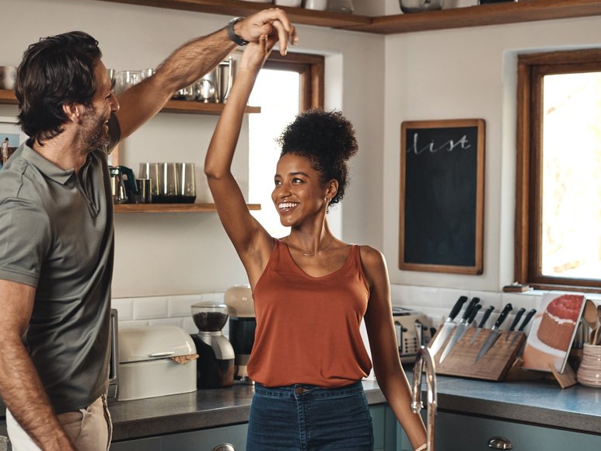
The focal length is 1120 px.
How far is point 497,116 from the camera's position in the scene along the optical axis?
4.77 meters

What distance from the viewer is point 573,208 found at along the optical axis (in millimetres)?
4735

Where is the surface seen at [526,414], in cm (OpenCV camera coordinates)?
(77, 65, 383)

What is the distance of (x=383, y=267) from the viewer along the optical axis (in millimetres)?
2990

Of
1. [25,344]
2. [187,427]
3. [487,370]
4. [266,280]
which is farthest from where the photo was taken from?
[487,370]

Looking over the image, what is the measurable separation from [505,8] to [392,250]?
1249mm

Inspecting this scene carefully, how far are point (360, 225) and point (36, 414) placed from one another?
292cm

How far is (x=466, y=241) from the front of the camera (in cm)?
487

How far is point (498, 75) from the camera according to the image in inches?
188

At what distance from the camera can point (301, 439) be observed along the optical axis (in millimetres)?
2718

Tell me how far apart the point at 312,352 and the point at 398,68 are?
2.59 m

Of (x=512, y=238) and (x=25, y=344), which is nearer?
(x=25, y=344)

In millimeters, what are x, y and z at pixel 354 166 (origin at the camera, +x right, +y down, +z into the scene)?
(243, -262, 5034)

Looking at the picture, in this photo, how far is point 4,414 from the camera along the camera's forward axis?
3.40 m

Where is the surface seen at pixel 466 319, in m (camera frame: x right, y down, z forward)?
(0.69, 0.40, 4.70)

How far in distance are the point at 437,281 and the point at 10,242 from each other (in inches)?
115

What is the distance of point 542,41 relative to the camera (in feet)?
15.2

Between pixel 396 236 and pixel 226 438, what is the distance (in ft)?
5.77

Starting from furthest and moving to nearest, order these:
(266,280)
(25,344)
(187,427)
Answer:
1. (187,427)
2. (266,280)
3. (25,344)

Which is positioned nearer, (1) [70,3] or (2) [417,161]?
(1) [70,3]

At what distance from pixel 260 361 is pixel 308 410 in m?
0.18

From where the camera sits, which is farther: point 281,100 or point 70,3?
point 281,100

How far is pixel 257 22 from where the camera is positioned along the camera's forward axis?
2.73m
